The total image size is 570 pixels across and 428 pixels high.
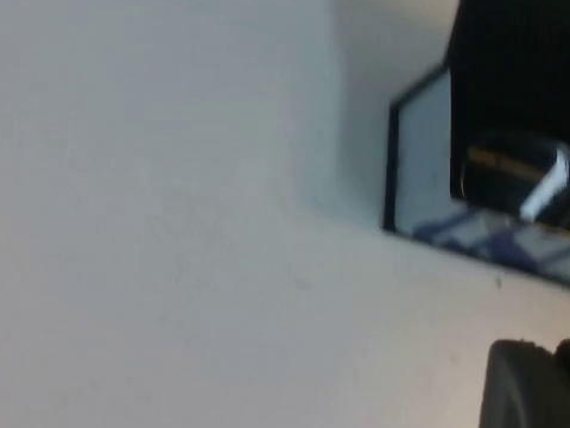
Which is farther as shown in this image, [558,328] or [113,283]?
[558,328]

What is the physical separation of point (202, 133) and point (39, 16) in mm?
72

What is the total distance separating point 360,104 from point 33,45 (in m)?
0.136

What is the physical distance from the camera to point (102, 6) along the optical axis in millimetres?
280

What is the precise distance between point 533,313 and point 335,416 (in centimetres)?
11.1

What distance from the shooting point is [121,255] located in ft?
0.778

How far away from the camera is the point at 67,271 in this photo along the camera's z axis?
8.93 inches

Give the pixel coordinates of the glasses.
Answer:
(562, 187)

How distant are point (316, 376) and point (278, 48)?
5.58 inches

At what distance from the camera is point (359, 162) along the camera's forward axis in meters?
0.302

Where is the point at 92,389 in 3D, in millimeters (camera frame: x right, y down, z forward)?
(-59, 53, 216)

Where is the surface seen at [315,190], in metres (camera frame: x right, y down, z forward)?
(0.012, -0.009, 0.285)

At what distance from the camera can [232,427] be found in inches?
9.07

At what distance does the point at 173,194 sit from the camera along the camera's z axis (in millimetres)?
256

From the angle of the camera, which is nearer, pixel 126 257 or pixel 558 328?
pixel 126 257

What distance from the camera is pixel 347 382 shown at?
0.256 m

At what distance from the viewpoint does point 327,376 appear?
0.253m
